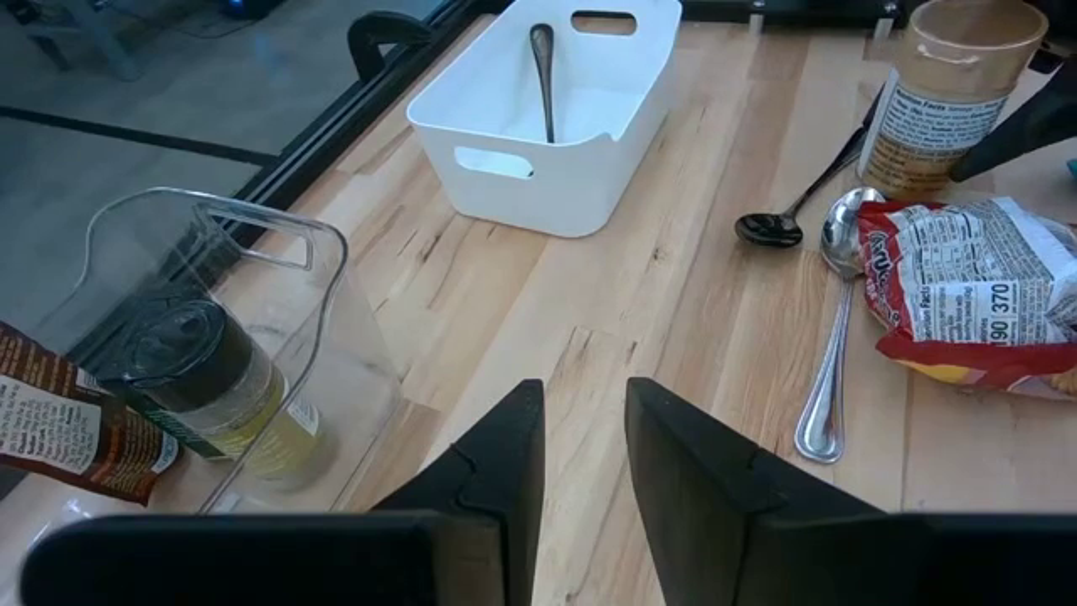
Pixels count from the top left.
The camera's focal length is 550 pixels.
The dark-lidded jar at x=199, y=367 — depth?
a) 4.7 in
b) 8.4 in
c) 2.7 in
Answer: b
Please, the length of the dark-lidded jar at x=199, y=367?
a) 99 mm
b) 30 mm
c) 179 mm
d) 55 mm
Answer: a
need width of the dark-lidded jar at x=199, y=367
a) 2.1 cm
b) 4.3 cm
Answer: b
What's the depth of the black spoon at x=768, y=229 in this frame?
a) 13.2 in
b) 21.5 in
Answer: a
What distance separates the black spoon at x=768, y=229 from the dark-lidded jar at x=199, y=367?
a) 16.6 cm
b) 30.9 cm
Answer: b
